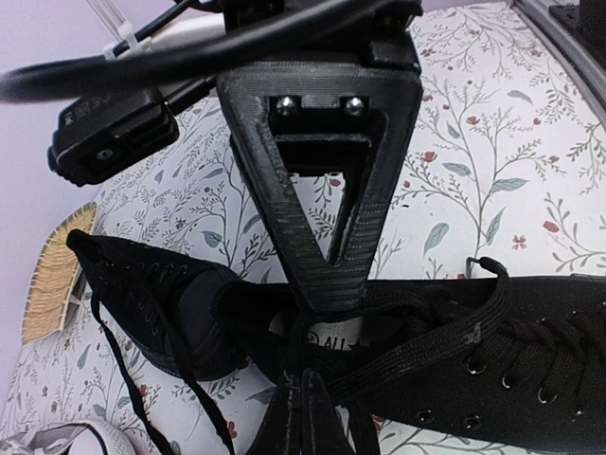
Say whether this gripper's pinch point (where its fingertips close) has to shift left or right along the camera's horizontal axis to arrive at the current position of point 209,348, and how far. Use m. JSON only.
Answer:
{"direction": "left", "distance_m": 0.051}

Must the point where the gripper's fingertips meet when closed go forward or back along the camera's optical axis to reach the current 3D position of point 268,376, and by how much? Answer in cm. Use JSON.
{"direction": "forward", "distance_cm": 5.9}

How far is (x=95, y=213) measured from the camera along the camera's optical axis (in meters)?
0.378

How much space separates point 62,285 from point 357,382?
0.441 m

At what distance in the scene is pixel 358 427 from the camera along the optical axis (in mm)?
125

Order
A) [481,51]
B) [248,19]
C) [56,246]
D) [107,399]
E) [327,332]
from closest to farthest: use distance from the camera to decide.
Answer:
1. [248,19]
2. [327,332]
3. [107,399]
4. [481,51]
5. [56,246]

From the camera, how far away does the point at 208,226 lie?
0.991 feet

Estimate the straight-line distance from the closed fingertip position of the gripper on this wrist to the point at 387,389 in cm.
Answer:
4.4

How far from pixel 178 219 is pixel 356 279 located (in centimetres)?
27.9

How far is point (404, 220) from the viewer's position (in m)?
0.213

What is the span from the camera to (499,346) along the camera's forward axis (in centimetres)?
9.6

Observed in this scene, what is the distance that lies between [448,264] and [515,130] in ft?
0.436

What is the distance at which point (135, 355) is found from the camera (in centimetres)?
24.5

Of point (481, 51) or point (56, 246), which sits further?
point (56, 246)

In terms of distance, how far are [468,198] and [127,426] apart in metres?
0.317

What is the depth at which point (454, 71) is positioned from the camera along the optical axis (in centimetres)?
28.5

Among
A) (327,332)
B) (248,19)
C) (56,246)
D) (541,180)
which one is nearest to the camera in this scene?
(248,19)

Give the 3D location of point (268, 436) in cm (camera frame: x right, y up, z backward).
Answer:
(-0.7, -4.7, -6.1)

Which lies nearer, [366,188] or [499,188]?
[366,188]

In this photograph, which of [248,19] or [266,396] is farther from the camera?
[266,396]

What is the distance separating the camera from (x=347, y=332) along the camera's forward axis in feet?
0.483

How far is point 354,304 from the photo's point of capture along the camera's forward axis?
0.326ft

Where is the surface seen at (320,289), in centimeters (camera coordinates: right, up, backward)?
(0.6, -2.0, -9.7)

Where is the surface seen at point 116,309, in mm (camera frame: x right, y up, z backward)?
(-157, -74, -240)

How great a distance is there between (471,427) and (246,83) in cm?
14.5

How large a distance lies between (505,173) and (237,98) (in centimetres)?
19.7

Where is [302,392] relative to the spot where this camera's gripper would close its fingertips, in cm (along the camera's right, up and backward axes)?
(0.0, 0.4, 1.2)
